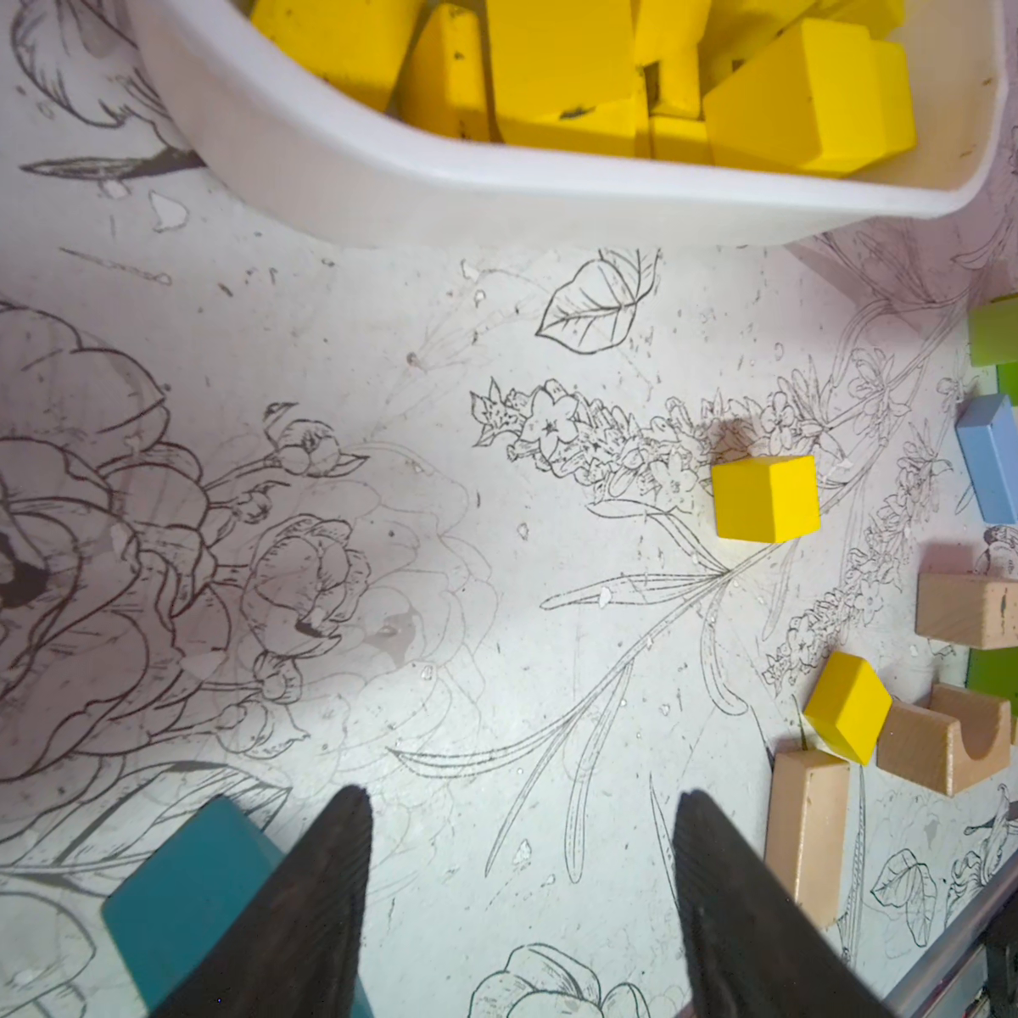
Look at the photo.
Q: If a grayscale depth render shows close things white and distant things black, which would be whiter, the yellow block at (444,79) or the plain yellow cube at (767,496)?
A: the yellow block
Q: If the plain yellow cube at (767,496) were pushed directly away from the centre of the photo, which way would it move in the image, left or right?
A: right
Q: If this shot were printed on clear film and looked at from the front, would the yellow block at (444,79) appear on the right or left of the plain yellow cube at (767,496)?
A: left
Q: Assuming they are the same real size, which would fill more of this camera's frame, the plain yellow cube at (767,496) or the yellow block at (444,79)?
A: the yellow block
